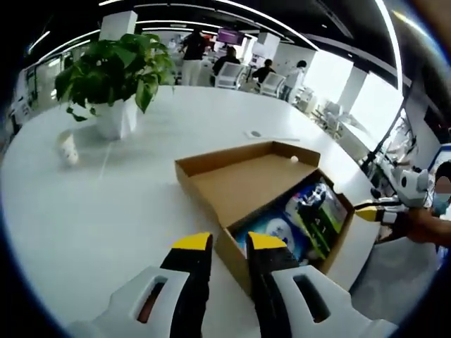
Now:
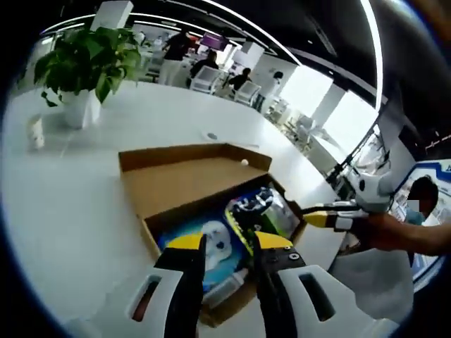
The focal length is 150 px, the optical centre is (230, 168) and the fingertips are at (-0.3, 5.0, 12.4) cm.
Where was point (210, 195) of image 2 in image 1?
[279, 195]
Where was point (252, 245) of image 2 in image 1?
[314, 237]
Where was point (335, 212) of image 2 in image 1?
[382, 207]
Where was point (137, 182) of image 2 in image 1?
[206, 188]
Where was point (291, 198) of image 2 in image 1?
[339, 191]
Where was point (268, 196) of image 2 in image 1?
[321, 191]
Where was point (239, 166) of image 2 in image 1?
[290, 163]
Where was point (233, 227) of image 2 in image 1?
[299, 222]
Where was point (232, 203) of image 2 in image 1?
[293, 200]
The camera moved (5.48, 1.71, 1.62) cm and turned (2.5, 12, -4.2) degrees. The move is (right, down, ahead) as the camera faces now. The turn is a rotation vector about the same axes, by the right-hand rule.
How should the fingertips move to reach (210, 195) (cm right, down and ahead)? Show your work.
Match in image 1: (279, 195)
Lens distortion: too large to triangulate
Estimated depth: about 22.4 cm
Right of the camera = (x - centre x) * depth / focal length = (210 - 230) * 22.4 / 150 = -3.0 cm
Down from the camera = (y - centre y) * depth / focal length = (195 - 168) * 22.4 / 150 = 4.0 cm
Offset = (right, down, depth) - fingertips = (-3.0, 4.0, 22.4) - (-0.3, 5.0, 12.4) = (-2.7, -1.0, 10.0) cm
Between the fingers? no
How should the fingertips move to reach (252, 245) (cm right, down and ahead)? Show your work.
Match in image 1: (314, 237)
Lens distortion: too large to triangulate
Estimated depth: about 20.9 cm
Right of the camera: about 3.4 cm
Down from the camera: about 11.9 cm
Offset = (right, down, depth) - fingertips = (3.4, 11.9, 20.9) - (-0.3, 5.0, 12.4) = (3.7, 6.9, 8.5) cm
Between the fingers? no
